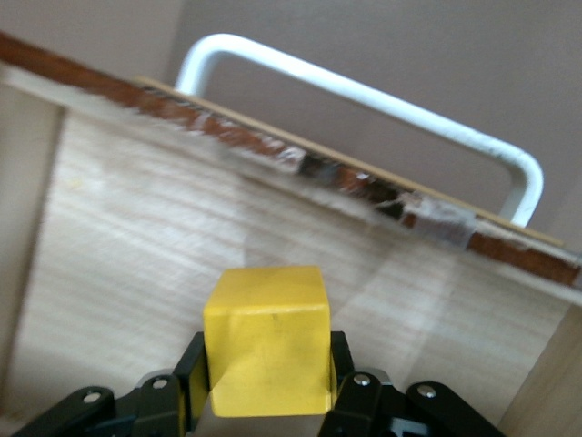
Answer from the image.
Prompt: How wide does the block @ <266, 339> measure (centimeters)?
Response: 4.9 centimeters

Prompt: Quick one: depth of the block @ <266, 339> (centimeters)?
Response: 13.7 centimeters

